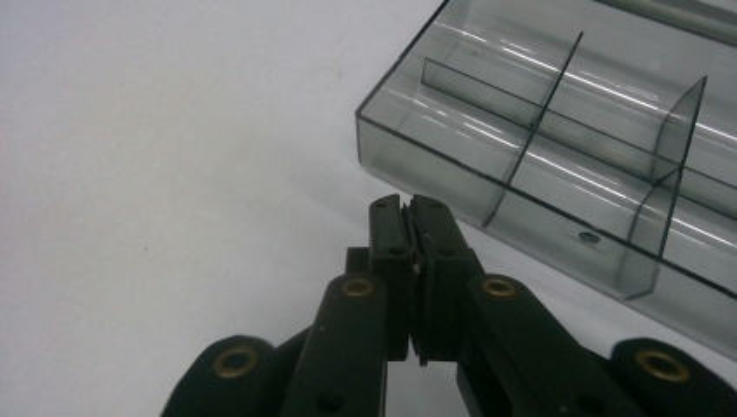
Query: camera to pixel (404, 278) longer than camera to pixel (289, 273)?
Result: No
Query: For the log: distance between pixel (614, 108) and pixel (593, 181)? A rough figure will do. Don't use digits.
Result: Five centimetres
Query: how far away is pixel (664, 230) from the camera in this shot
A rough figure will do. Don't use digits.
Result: Fourteen centimetres
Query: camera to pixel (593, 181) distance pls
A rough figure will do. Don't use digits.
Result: Eighteen centimetres
